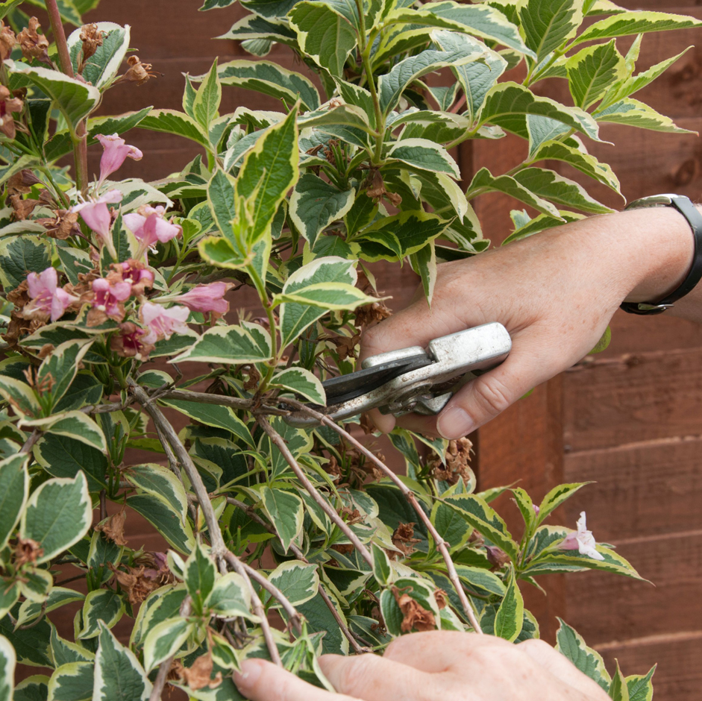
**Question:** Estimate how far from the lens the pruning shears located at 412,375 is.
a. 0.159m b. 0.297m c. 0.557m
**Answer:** c

